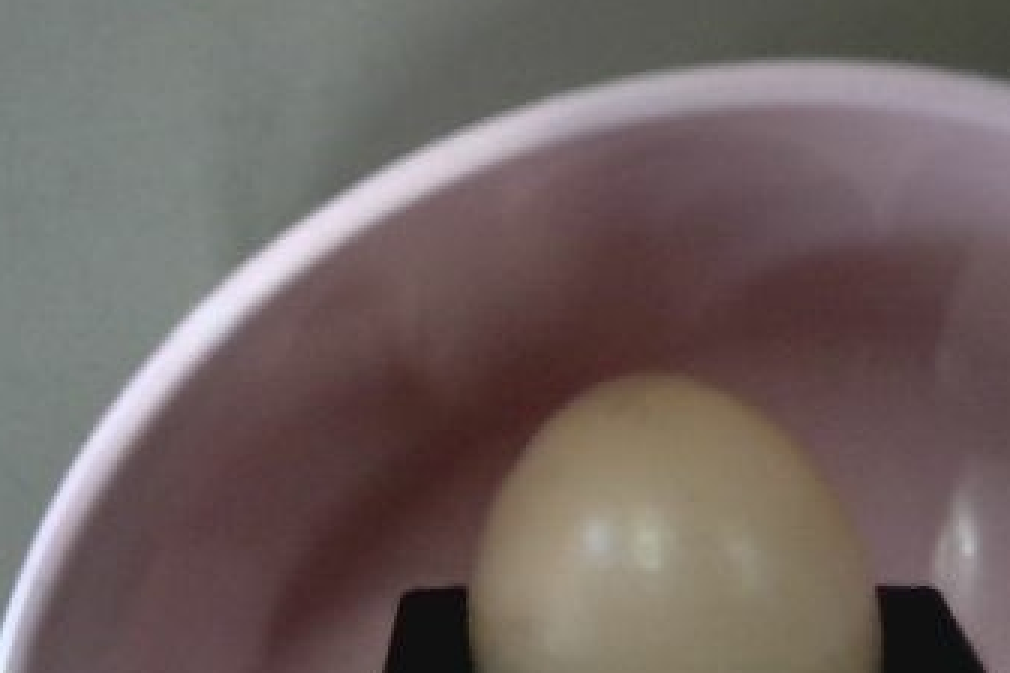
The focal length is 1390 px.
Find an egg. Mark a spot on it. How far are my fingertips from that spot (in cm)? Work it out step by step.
Where the fingertips would meet: pixel (665, 669), depth ≈ 16.0 cm
Egg: pixel (674, 623), depth ≈ 13.1 cm
Forward = object depth - fingertip depth = 13.1 - 16.0 = -2.9 cm
Right of the fingertips ≈ -0.1 cm
Down from the fingertips ≈ -1.5 cm
Total distance = sqrt(forward^2 + right^2 + down^2) = sqrt((-2.9)^2 + (-0.1)^2 + (-1.5)^2) = 3.3 cm
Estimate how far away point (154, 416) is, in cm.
10.9
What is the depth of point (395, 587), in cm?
15.9
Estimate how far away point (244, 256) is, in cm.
16.2
